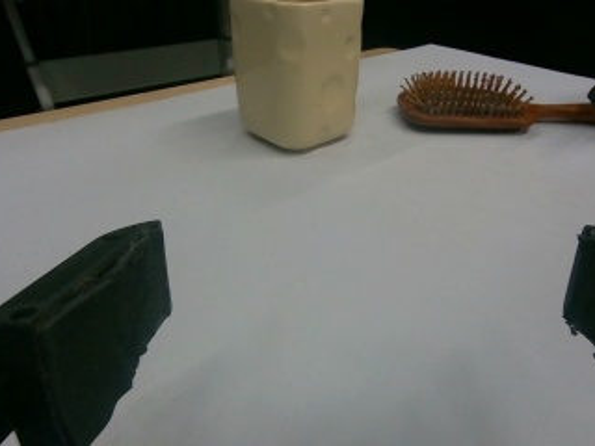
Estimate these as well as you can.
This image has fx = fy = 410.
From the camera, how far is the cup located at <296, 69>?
29.2 cm
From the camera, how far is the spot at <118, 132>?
37.5 cm
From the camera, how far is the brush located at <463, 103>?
37.6 cm
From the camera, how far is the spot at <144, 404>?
15.8 cm
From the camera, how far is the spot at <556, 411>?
14.8 cm
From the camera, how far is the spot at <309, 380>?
16.4 cm
